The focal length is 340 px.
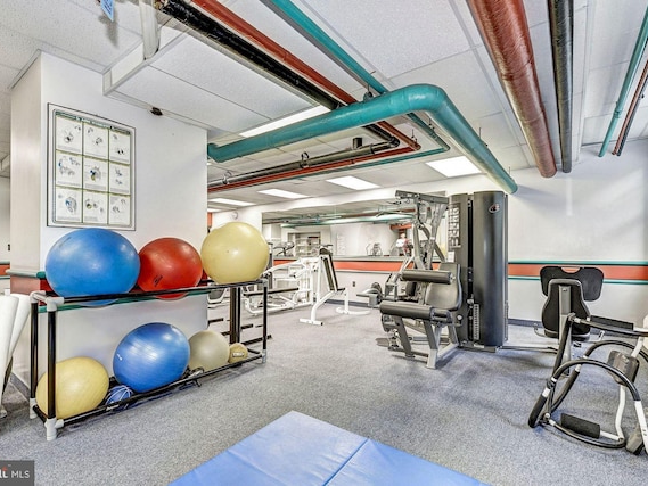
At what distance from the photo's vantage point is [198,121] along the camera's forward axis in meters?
3.51

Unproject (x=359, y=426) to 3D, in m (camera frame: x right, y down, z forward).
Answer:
(0.24, 1.25, 2.29)

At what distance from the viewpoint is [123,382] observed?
2.57 meters

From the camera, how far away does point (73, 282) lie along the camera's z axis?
2.11 metres

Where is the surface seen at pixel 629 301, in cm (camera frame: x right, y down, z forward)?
(439, 83, 489)

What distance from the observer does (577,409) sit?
2.60 meters

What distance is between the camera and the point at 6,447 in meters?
2.01

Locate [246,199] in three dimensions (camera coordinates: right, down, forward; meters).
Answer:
(-2.01, -1.12, 8.65)

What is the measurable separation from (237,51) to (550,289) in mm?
3342

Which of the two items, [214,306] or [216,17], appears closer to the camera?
[216,17]

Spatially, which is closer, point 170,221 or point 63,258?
point 63,258

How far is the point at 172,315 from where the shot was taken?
331cm

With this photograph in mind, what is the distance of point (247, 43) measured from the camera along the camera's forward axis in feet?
6.90

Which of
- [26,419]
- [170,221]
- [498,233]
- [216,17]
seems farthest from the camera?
[498,233]

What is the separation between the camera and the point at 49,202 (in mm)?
2550

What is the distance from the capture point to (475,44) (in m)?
2.38

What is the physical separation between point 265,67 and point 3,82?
96.5 inches

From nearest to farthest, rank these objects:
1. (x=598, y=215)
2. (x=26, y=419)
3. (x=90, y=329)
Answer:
(x=26, y=419), (x=90, y=329), (x=598, y=215)

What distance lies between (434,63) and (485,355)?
3.16m

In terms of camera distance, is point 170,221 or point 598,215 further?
point 598,215

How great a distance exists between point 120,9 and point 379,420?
10.4 feet

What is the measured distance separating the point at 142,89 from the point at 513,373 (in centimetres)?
428

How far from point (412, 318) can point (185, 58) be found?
298cm
